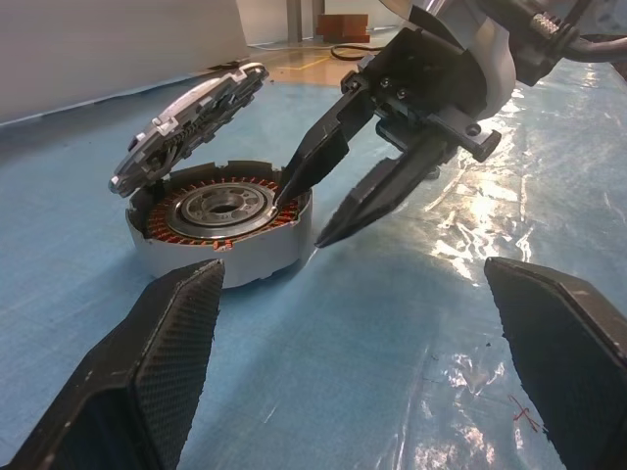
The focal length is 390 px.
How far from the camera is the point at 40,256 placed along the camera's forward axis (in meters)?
0.229

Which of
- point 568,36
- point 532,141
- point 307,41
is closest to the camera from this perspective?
point 568,36

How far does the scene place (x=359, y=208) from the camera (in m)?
0.175

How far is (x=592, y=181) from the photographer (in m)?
0.291

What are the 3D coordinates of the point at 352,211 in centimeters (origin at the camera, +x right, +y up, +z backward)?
(1.7, 1.2, -17.6)

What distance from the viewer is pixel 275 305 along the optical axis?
0.185 meters

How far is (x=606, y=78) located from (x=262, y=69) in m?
0.659

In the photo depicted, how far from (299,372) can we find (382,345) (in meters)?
0.037

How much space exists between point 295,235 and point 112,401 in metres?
0.144

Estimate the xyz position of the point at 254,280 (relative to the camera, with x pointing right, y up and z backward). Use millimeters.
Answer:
(-31, -22, -201)

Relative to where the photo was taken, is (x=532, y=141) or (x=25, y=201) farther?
(x=532, y=141)

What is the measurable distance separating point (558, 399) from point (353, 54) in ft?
2.767

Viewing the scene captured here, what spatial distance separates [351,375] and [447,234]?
0.118m

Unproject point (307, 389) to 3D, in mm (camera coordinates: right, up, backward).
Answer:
(-3, -58, -147)

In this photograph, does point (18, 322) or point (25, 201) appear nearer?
point (18, 322)

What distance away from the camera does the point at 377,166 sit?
0.596 ft

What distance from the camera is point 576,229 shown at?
235 millimetres

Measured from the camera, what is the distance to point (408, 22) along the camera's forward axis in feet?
0.577

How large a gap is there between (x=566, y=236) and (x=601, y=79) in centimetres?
54.1

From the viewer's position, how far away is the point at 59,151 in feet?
1.280

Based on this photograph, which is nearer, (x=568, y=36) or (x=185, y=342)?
(x=185, y=342)

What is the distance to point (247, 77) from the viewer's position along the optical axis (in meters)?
0.182

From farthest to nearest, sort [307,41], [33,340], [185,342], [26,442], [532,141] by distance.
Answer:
1. [307,41]
2. [532,141]
3. [33,340]
4. [185,342]
5. [26,442]
